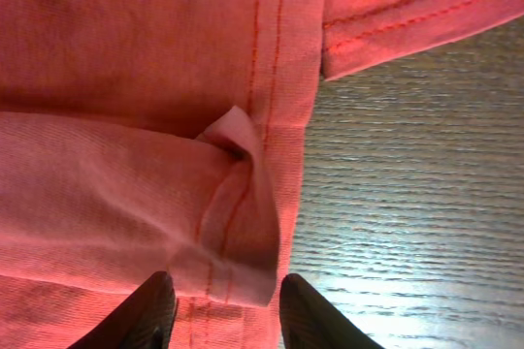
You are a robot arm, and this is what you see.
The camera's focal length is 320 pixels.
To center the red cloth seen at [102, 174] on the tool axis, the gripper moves 1.5 in left and 1.2 in up.
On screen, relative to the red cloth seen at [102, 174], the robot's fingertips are lower.
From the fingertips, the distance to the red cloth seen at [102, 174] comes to 2.0 in.
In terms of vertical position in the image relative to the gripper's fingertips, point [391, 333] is further down.
